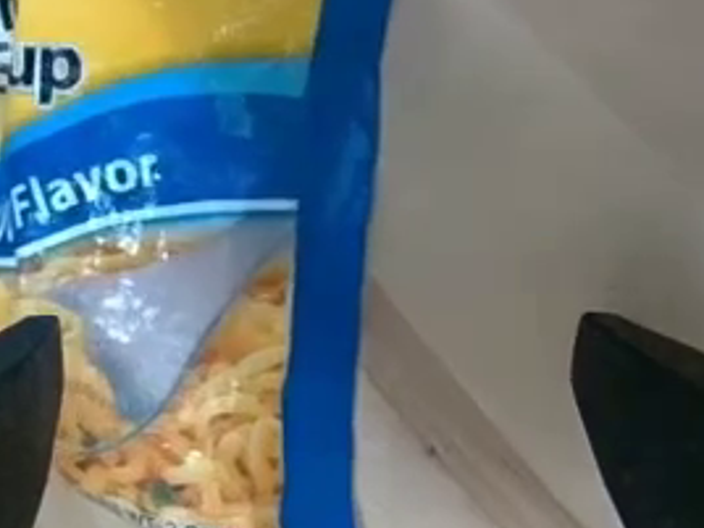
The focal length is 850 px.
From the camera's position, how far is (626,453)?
0.326 feet

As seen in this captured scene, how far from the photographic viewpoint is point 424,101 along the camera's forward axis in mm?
132

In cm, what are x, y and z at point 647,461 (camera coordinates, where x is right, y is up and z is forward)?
(3.1, -2.1, 9.6)

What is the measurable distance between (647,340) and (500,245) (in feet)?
0.109

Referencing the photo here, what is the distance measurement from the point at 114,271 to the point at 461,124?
5.8 cm

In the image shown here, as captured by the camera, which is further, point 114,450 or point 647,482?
point 114,450

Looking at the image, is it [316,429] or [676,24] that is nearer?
[676,24]

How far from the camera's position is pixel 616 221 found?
0.395ft

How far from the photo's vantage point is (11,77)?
0.132m

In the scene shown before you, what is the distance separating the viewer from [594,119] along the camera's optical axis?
12.0 centimetres

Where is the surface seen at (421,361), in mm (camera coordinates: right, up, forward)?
(11, -15, 138)

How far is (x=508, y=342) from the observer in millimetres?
130

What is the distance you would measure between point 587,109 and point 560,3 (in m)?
0.015

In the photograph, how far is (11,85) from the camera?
0.436 feet

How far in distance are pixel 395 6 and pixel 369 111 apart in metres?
0.017

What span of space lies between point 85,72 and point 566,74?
0.071 meters

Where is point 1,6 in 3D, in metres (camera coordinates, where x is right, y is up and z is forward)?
(-0.056, 0.041, 0.130)

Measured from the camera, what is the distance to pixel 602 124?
4.71 inches

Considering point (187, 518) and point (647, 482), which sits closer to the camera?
point (647, 482)

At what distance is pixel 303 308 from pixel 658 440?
0.176 feet

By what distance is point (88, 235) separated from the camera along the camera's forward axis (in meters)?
0.131
